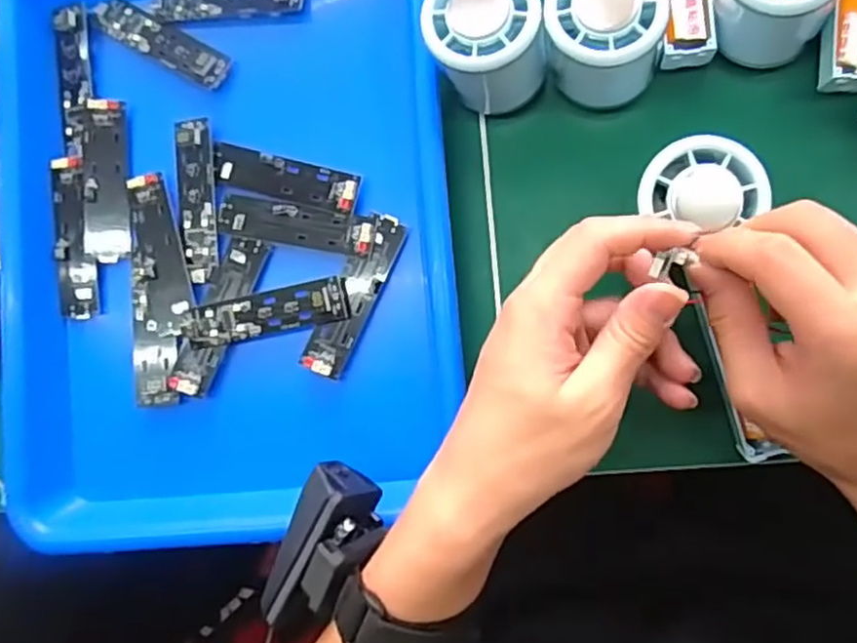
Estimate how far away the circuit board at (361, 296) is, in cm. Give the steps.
Edge pixels: (386, 215), (323, 376)
True size ≈ 9.4 cm
Apparent size = √((386 − 323)² + (376 − 215)²) = 173 px
Focal length ≈ 710 px
Depth = focal length × true size / apparent size = 710 × 9.4 / 173 = 38.6 cm
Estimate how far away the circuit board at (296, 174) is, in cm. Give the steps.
Edge pixels: (213, 162), (357, 197)
True size ≈ 8.3 cm
Apparent size = √((357 − 213)² + (197 − 162)²) = 148 px
Depth = focal length × true size / apparent size = 710 × 8.3 / 148 = 39.8 cm
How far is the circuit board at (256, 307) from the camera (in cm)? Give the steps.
Edge pixels: (182, 333), (348, 296)
True size ≈ 9.3 cm
Apparent size = √((348 − 182)² + (333 − 296)²) = 170 px
Depth = focal length × true size / apparent size = 710 × 9.3 / 170 = 38.8 cm
